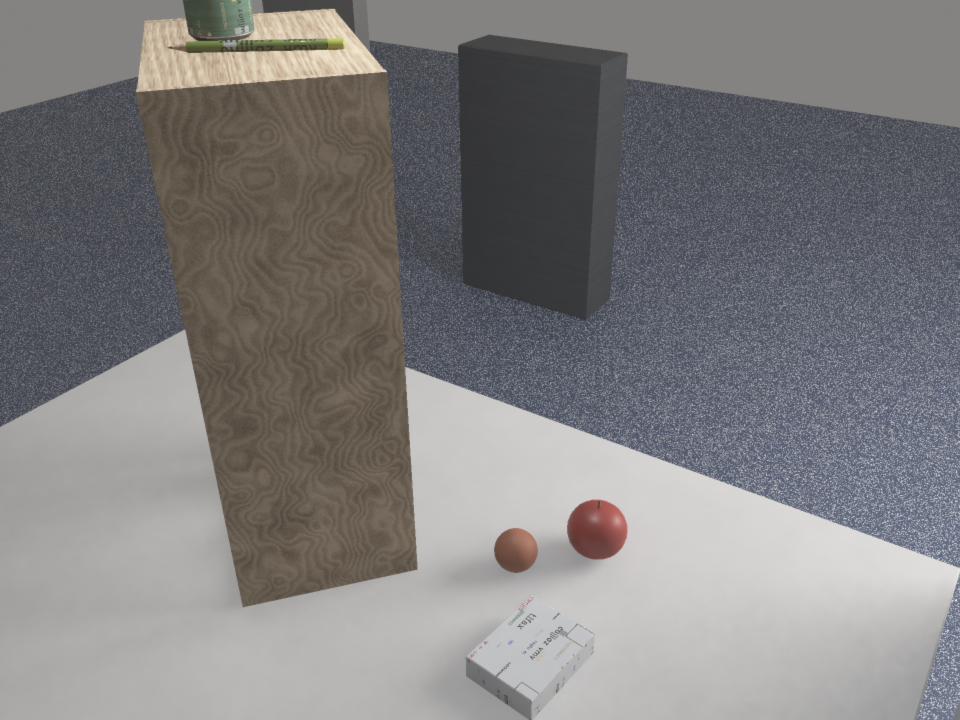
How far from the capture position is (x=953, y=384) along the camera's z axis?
254.6 cm

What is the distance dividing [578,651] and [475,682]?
0.303 feet

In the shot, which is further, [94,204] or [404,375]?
[94,204]

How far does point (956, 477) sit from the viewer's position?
2.194m

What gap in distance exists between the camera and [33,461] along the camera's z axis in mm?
1041

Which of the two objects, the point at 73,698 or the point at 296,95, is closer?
the point at 296,95

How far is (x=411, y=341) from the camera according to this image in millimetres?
2779

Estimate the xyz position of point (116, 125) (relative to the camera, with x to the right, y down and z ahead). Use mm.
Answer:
(-1911, -1233, 4722)

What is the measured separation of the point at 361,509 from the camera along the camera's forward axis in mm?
828

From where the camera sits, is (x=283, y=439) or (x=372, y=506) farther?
(x=372, y=506)

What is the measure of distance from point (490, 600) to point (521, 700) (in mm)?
130

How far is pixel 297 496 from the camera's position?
800mm

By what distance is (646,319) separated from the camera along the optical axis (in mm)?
2884

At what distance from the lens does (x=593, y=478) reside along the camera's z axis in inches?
39.57

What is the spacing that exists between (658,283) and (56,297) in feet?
6.746

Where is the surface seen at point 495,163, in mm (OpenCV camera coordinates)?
(48, -614, 2806)

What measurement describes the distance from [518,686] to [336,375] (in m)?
0.296
